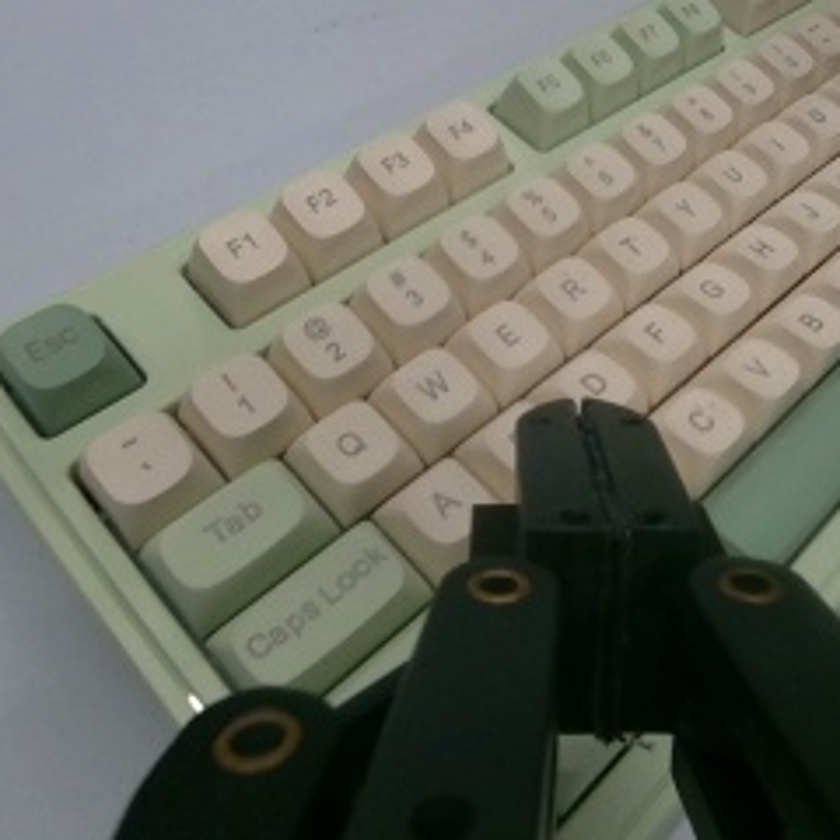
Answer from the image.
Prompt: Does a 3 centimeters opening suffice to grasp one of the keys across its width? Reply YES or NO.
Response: YES

